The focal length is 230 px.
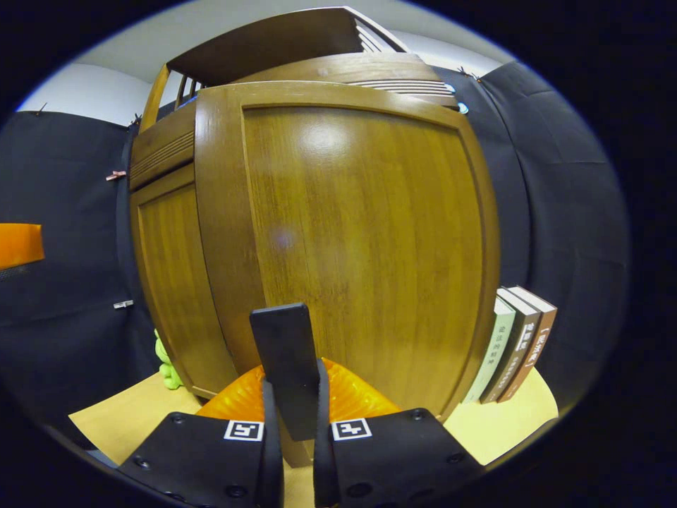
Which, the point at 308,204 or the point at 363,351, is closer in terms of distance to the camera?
the point at 308,204

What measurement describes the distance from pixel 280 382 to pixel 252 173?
147 mm

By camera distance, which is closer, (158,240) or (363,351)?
(363,351)

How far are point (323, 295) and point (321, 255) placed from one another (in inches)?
1.34

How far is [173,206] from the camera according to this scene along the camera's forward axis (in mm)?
267

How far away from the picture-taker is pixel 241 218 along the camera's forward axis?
0.456ft

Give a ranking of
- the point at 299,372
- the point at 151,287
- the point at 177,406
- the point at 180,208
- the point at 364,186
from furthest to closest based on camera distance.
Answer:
the point at 177,406 > the point at 151,287 > the point at 180,208 > the point at 364,186 > the point at 299,372

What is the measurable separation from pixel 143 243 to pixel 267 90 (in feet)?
1.160

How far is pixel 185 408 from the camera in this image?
1.109 ft

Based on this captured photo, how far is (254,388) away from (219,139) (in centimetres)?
18.1

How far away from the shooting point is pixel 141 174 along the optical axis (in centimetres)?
26.4

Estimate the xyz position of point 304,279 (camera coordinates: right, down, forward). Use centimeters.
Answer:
(-2.4, 2.0, 15.7)

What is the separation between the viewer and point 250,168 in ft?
0.447

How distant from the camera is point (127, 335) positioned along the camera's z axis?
65.2cm

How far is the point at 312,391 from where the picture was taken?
3.86 inches

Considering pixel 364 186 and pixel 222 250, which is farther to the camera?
pixel 364 186

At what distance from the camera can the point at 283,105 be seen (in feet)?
0.439

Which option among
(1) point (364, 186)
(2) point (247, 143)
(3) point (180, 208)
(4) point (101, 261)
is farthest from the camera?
(4) point (101, 261)

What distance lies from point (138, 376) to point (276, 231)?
1.299 metres

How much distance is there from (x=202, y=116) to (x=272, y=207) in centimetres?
10.4

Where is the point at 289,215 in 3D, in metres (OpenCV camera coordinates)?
(-0.033, -0.030, 0.149)

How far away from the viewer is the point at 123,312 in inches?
26.03

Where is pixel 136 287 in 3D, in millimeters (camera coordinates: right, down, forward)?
(-927, 176, 727)
